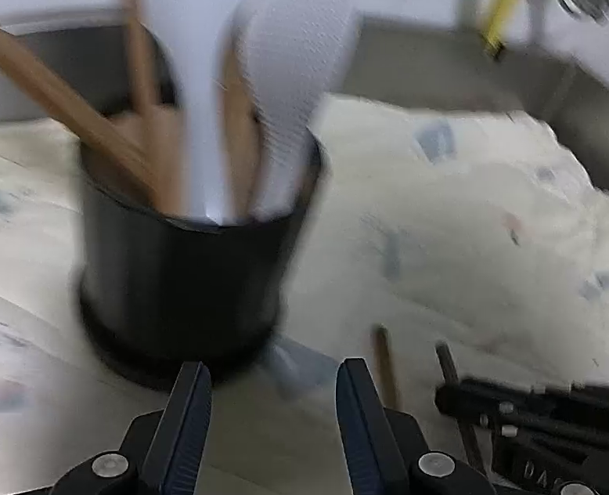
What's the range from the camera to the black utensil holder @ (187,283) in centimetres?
17.3 centimeters

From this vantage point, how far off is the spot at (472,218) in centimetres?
38.4 centimeters

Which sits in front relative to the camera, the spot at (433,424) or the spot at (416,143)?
The spot at (433,424)

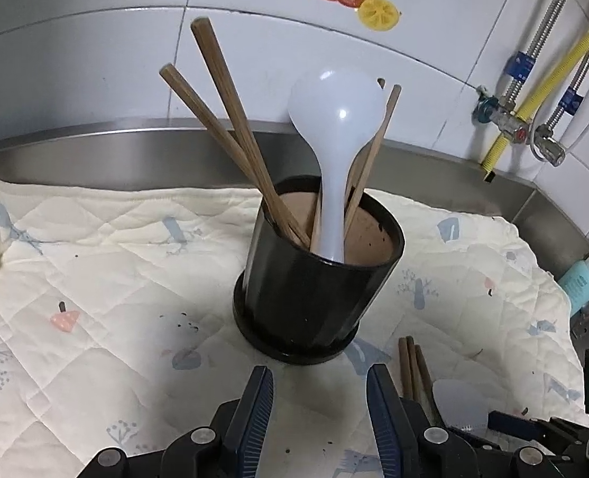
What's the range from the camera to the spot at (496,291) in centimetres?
38.8 centimeters

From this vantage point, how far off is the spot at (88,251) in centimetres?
27.2 centimeters

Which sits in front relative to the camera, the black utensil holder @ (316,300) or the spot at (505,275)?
The black utensil holder @ (316,300)

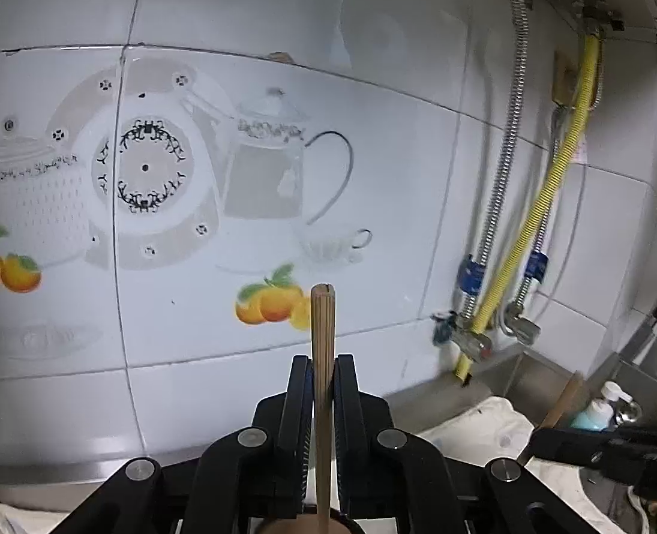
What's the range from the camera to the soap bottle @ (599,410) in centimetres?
44.7 centimeters

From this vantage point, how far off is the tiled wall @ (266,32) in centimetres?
23.4 centimeters

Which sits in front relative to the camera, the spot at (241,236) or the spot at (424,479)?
The spot at (424,479)

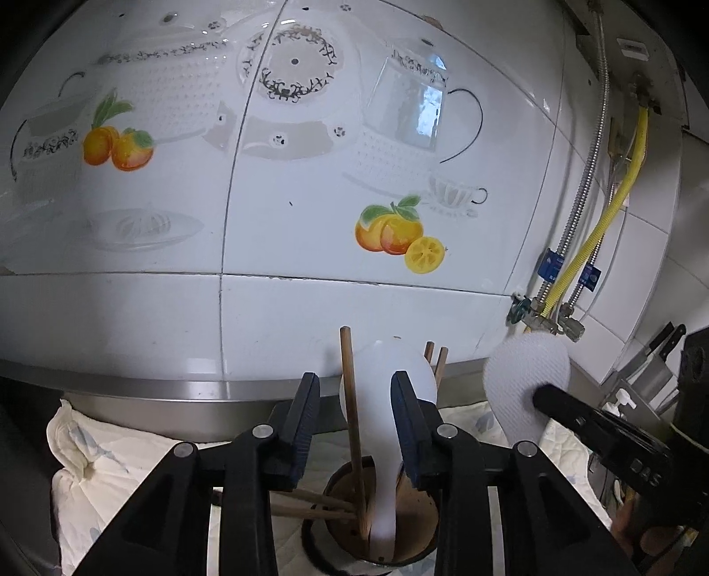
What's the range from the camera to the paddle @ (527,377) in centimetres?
15.5 centimeters

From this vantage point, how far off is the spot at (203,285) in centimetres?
18.4 centimeters

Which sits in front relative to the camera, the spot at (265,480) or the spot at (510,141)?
The spot at (265,480)

